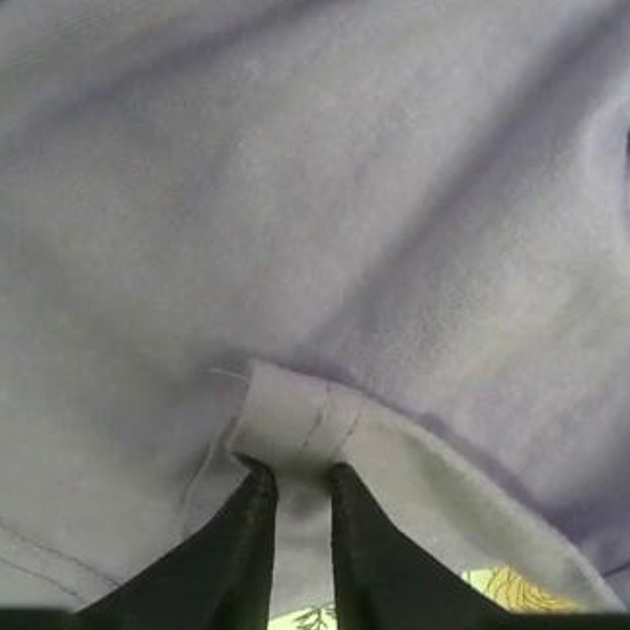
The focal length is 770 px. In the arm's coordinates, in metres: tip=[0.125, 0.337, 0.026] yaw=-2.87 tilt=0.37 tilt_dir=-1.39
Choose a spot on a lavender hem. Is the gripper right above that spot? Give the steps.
Lavender hem: at (293, 420)
Going straight down, the gripper lands at: (301, 476)
Gap right in the picture ≈ -0.001 m
Gap up in the picture ≈ 0.014 m
Picture right, in the arm's axes = (cos(yaw), sin(yaw)) = (cos(-2.87), sin(-2.87)) = (-0.963, -0.268)
Picture up, in the arm's axes = (-sin(yaw), cos(yaw)) = (0.268, -0.963)
Move = gap right · picture right + gap up · picture up = -0.001 · (-0.963, -0.268) + 0.014 · (0.268, -0.963) = (0.005, -0.013) m
New position = tip + move = (0.125, 0.337) + (0.005, -0.013) = (0.130, 0.324) m
Distance to move = √(0.005² + (-0.013)²) = 0.014 m
Lined up (within 0.02 m)? 0.014 < 0.02, so yes
